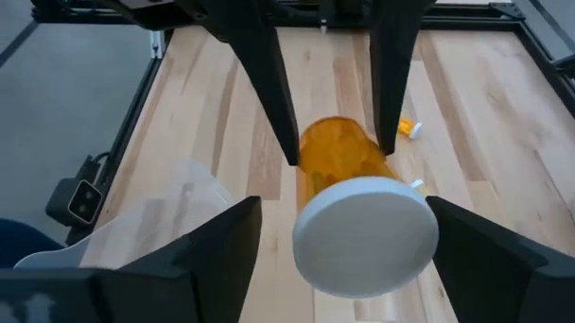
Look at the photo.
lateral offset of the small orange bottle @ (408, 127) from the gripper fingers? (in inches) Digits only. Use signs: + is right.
5.7

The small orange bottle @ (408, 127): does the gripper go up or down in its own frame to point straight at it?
down

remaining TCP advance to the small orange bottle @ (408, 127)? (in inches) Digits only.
14.6

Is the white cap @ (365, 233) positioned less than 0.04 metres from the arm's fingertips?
yes

